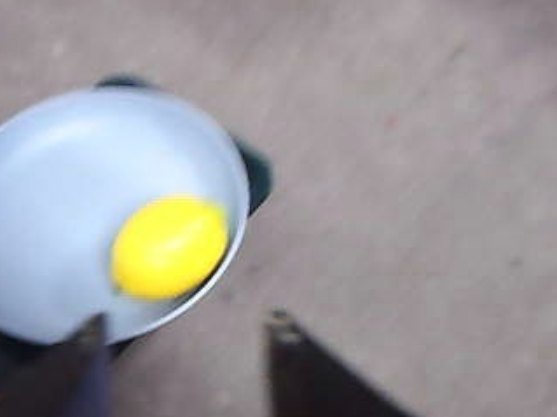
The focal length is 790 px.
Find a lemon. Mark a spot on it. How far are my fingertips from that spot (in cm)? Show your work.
Where the fingertips would meet: pixel (187, 339), depth ≈ 13.3 cm
Lemon: pixel (170, 246), depth ≈ 47.5 cm
Ahead = object depth - fingertip depth = 47.5 - 13.3 = 34.2 cm
Right of the fingertips ≈ -1.0 cm
Down from the fingertips ≈ 1.4 cm
Straight-line distance = √(ahead² + right² + down²) = √(34.2² + (-1.0)² + 1.4²) = 34.2 cm
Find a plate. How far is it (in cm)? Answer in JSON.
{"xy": [37, 213], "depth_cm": 55.8}
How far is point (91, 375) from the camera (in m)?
0.109
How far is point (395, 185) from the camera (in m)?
0.558
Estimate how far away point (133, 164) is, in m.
0.578
